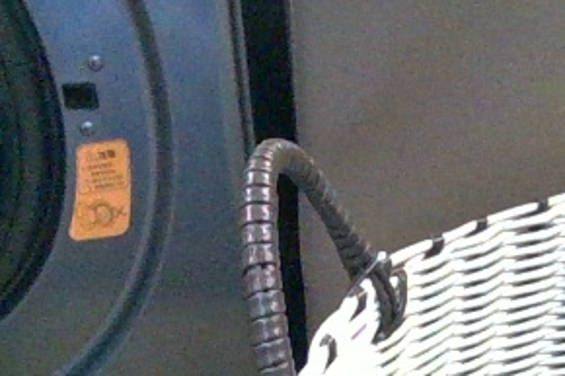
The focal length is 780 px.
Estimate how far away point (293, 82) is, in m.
0.447
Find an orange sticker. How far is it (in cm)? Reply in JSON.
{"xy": [104, 164], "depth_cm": 46.6}
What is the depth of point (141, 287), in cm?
50.8
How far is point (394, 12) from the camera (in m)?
0.420
